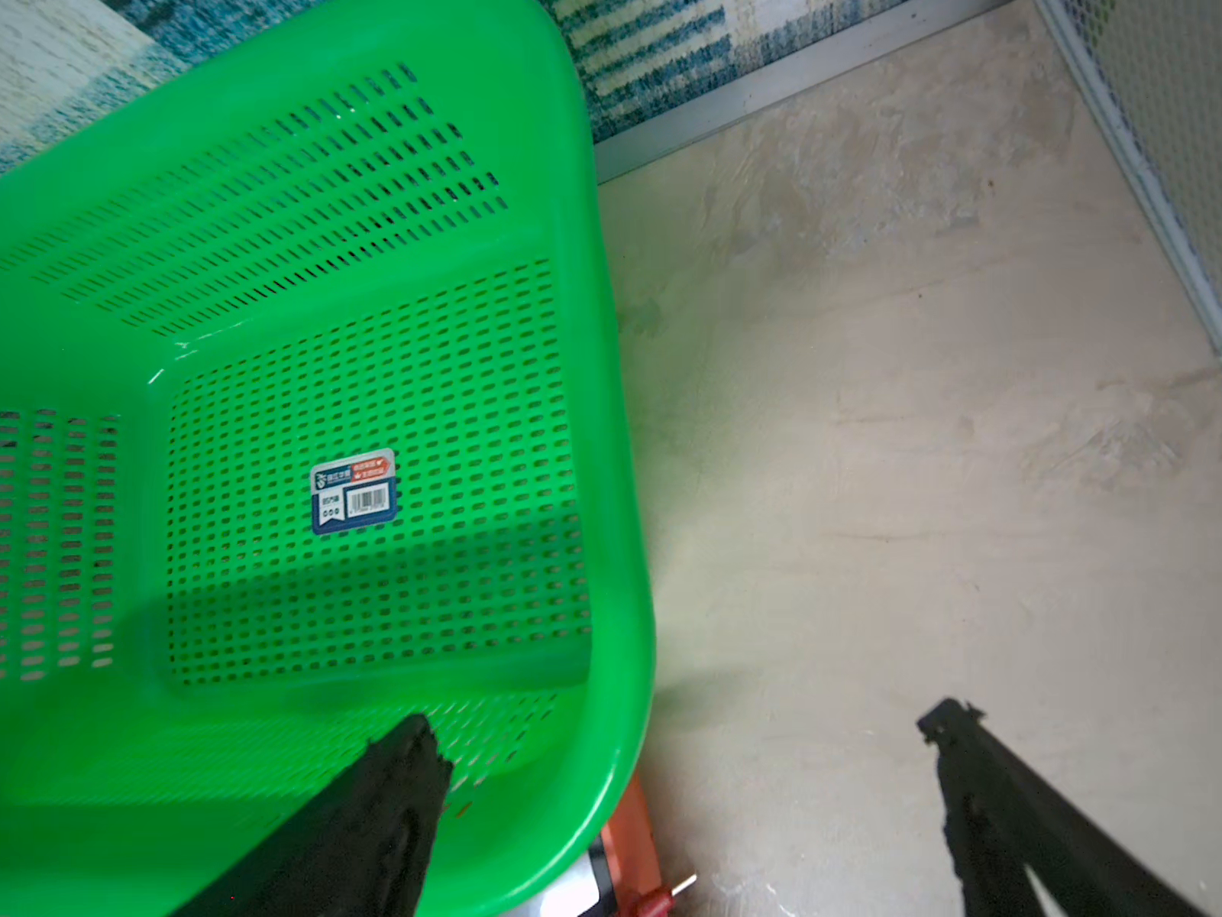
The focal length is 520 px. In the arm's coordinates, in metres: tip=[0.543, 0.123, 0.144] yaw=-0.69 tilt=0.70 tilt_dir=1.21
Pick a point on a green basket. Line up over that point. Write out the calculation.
Green basket: at (294, 272)
Going straight down, the gripper lands at: (766, 646)
Gap right in the image ≈ -0.232 m
Gap up in the image ≈ 0.166 m
Image right, in the arm's axes = (cos(yaw), sin(yaw)) = (cos(-0.69), sin(-0.69)) = (0.771, -0.637)
Image up, in the arm's axes = (-sin(yaw), cos(yaw)) = (0.637, 0.771)
Move = gap right × image right + gap up × image up = -0.232 × (0.771, -0.637) + 0.166 × (0.637, 0.771) = (-0.073, 0.276) m
Goal = tip + move = (0.543, 0.123) + (-0.073, 0.276) = (0.470, 0.399) m
Length of the move = √((-0.073)² + 0.276²) = 0.285 m
Lined up before moving (within 0.02 m)? 0.285 ≥ 0.02, so no
